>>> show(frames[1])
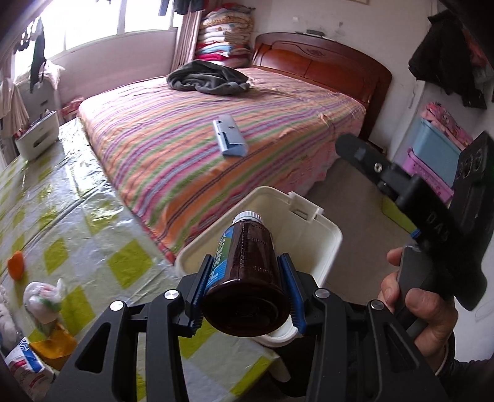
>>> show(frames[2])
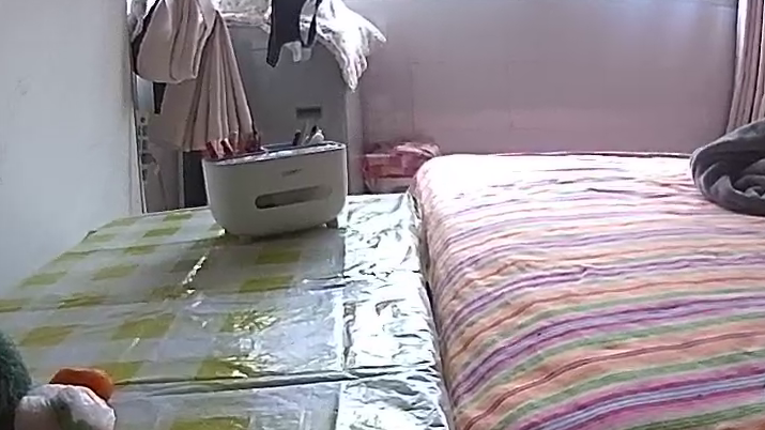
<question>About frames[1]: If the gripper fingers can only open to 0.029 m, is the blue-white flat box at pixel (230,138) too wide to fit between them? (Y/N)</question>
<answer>Y</answer>
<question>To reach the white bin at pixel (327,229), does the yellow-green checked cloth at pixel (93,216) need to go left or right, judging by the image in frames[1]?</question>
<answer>right</answer>
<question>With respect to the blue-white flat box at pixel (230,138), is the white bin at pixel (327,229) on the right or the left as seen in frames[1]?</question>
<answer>right</answer>
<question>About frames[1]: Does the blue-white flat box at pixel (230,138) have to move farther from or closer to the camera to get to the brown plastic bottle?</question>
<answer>closer</answer>
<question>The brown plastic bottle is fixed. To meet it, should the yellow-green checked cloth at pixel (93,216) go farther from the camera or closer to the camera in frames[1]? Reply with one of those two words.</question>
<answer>closer</answer>
